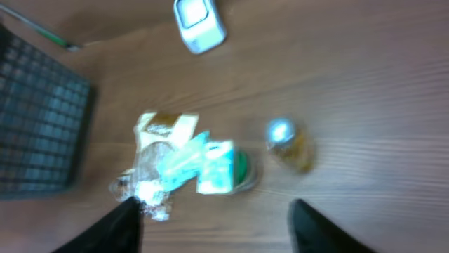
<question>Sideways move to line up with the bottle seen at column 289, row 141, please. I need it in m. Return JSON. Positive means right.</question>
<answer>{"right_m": 0.077}</answer>
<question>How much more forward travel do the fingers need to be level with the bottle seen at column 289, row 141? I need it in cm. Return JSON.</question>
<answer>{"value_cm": 16.5}</answer>
